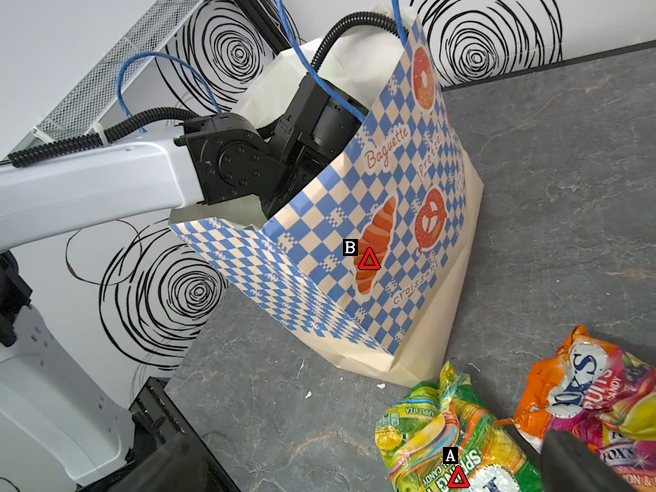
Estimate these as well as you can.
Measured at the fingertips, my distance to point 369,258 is 0.183 m.
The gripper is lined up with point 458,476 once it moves 0.077 m to the right and 0.219 m down.
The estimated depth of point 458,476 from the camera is 0.309 m.
